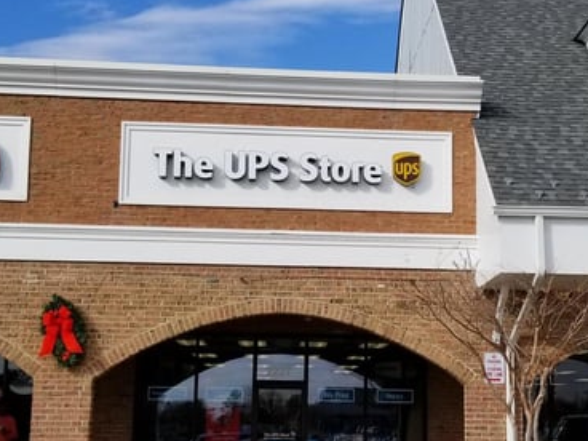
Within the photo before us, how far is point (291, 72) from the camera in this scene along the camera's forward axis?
14545 millimetres

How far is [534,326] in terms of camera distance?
523 inches

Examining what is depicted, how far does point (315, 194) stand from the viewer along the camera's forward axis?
14399 mm

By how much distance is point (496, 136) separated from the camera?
14437mm

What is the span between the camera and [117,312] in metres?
13.9

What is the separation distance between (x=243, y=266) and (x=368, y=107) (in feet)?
9.28

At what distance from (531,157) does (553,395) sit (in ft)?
16.0

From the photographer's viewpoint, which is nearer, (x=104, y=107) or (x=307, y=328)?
(x=104, y=107)

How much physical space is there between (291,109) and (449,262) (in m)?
3.05

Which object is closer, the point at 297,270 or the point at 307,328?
the point at 297,270

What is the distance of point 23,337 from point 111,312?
118cm

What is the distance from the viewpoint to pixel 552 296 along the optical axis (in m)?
13.7

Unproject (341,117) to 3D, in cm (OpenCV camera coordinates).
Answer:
(66, -144, 1463)

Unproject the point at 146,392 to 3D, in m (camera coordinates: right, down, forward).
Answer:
(-2.39, 2.78, 16.95)

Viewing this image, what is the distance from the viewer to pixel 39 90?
1439 cm

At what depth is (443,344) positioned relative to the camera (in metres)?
14.0

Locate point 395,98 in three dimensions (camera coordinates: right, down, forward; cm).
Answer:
(142, -171, 1464)

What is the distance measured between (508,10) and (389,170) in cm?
568

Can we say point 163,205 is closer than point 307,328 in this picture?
Yes

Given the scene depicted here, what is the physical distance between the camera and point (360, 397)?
17.1m

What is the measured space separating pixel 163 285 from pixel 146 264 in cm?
36
